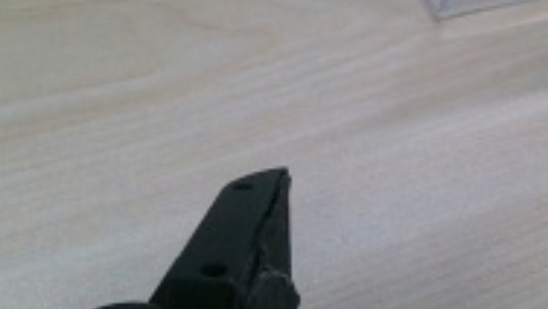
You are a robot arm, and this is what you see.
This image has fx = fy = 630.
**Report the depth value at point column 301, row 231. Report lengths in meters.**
0.150 meters from the camera.

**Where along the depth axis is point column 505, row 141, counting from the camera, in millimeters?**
Looks like 167 millimeters.

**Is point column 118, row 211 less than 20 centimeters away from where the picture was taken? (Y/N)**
Y

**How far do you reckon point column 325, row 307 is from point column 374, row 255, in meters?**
Estimated: 0.018 meters.

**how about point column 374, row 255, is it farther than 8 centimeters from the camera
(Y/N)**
Y

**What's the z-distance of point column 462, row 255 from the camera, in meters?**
Close to 0.147 meters.

